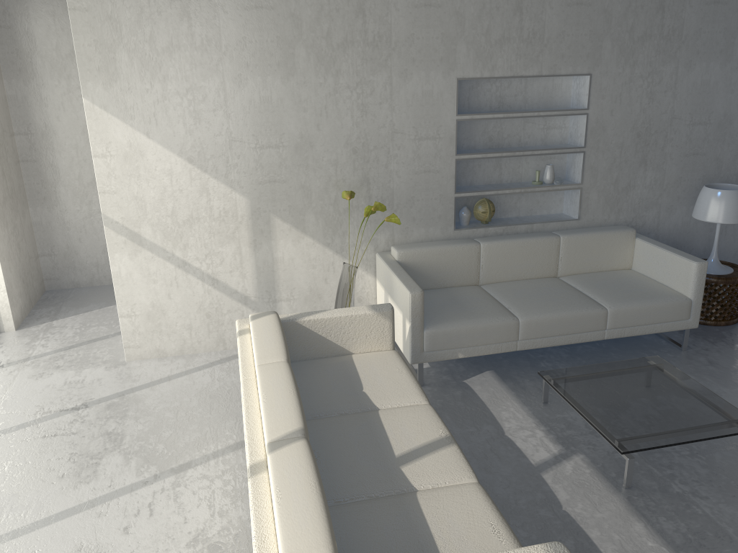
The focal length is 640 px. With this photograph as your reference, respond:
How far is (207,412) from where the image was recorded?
348cm

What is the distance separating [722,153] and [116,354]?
4455mm

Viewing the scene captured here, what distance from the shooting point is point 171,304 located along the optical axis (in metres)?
4.05

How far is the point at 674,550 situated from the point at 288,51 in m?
3.16

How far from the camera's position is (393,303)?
3.87m

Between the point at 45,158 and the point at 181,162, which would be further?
the point at 45,158

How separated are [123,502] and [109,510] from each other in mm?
62

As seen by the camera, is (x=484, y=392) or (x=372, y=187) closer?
(x=484, y=392)

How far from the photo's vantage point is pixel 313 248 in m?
4.14

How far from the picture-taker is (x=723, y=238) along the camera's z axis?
15.9 feet

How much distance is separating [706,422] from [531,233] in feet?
5.76

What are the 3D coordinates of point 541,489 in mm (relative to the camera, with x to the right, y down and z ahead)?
(754, 934, 2792)

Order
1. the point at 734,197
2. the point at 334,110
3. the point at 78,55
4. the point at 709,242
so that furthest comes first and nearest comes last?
the point at 709,242 → the point at 734,197 → the point at 334,110 → the point at 78,55

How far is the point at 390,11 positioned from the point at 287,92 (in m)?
0.78

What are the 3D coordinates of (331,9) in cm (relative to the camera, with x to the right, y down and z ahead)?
(-22, -156, 372)

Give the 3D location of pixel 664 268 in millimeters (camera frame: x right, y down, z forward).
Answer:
(1908, -54, 4131)

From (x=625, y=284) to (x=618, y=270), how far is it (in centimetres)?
33

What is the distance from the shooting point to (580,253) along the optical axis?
4322 millimetres

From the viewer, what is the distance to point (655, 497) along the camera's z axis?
8.94 feet

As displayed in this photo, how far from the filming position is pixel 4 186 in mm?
4692

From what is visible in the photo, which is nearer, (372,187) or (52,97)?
(372,187)

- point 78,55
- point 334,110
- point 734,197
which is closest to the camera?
point 78,55

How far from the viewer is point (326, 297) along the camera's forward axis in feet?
14.0
